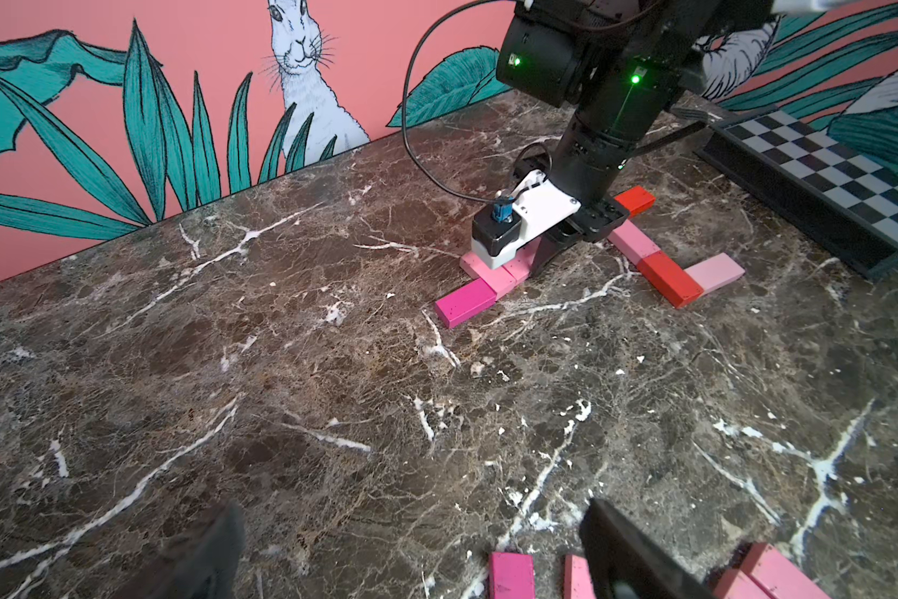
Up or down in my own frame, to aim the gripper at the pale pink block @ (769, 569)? down
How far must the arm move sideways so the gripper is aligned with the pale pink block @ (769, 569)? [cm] 25.3 to the right
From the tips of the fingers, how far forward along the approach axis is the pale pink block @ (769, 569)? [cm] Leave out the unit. 8.8
